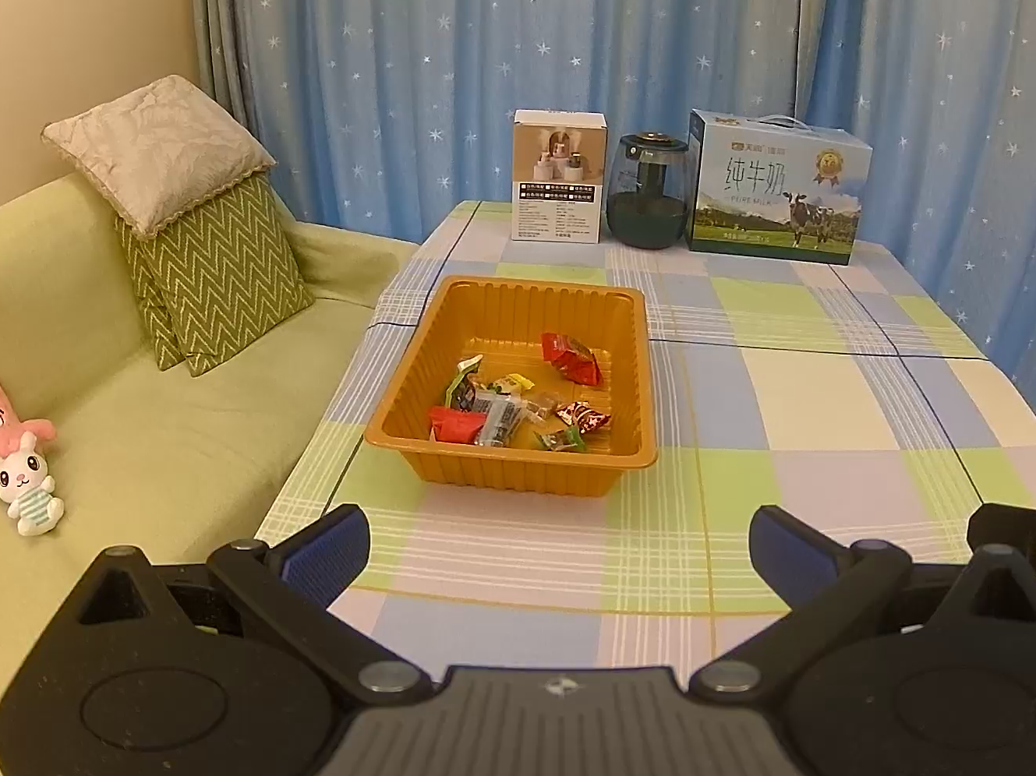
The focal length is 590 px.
Question: From this photo, how wide is the white box at column 560, row 147?
Answer: 5.2 inches

Question: Teleop here, how wide is the orange plastic tray so I can set the jaws?
Answer: 8.4 inches

Question: Which has the lower depth value, the white box at column 560, row 147 or the orange plastic tray?
Answer: the orange plastic tray

Question: Estimate how far from the lens the red packet at column 568, row 355 is.
Answer: 22.2 inches

